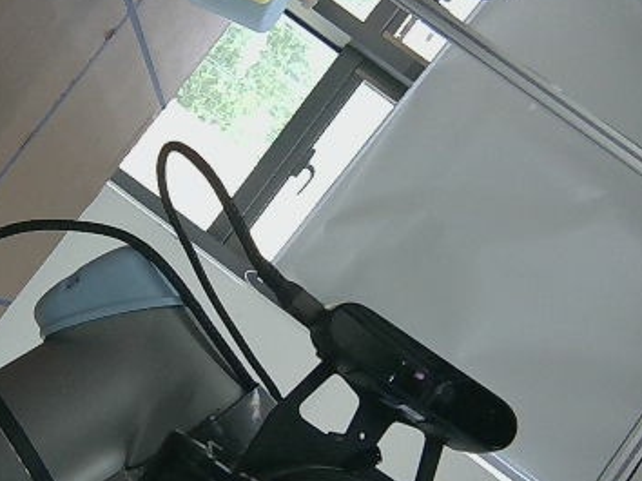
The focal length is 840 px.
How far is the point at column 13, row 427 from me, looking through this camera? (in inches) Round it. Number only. 16
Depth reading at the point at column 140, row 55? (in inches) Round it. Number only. 43
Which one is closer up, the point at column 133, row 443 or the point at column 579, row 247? point at column 133, row 443
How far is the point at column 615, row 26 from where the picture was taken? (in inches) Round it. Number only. 119
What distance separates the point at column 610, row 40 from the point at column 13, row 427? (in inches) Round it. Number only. 116
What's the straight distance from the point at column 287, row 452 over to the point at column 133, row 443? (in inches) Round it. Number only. 6
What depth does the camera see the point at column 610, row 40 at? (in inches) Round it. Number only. 119
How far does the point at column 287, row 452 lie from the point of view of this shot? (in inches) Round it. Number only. 14
